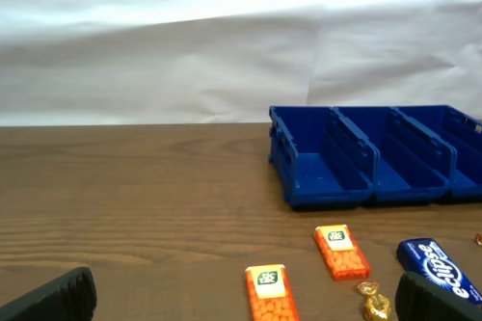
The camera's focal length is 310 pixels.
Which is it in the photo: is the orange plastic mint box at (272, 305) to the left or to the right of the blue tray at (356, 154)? Left.
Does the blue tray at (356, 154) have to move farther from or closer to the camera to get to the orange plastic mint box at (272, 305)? Closer.
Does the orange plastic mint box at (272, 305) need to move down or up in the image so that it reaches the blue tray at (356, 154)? Up.
